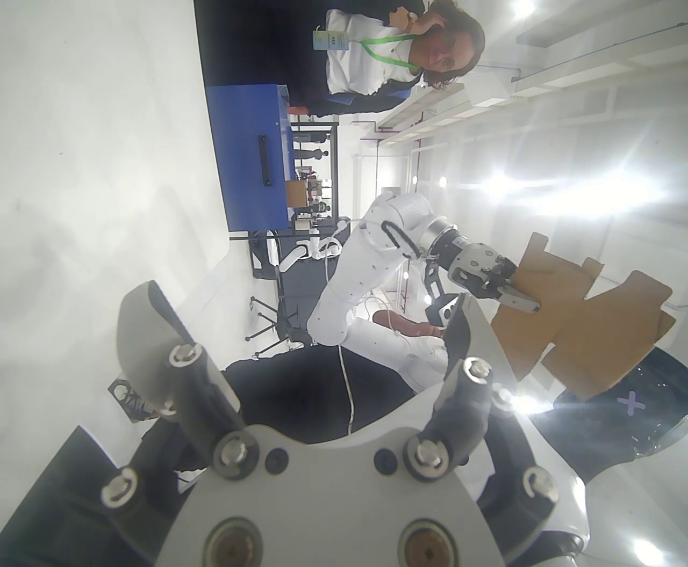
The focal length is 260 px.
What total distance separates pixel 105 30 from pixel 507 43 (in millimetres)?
4978

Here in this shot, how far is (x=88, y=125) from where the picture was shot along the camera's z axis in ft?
0.82

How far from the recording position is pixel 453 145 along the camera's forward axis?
5.50 m

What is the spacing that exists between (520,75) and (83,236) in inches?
211.00

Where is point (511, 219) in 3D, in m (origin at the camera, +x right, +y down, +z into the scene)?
(3.032, -1.077, 4.290)

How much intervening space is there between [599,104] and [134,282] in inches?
185.90

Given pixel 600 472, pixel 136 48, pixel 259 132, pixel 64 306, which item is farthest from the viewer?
pixel 259 132

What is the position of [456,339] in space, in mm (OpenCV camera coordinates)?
(52, 24, 108)

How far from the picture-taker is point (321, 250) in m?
3.48

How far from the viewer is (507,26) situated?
299.0cm

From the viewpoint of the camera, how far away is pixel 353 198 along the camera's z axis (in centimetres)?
699.0

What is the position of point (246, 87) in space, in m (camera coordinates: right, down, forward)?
(-0.243, -0.542, 0.690)

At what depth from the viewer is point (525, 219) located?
4033 mm

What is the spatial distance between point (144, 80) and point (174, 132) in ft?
0.29

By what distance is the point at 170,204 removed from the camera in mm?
409

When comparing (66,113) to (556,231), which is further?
(556,231)

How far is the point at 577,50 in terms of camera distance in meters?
2.66

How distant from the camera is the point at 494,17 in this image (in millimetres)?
3069

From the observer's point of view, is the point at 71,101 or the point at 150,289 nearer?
the point at 150,289

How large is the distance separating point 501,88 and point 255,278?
15.186ft

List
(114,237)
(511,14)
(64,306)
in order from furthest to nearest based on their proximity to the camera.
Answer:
(511,14) → (114,237) → (64,306)

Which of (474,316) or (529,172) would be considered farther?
(529,172)

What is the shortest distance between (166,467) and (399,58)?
1346mm
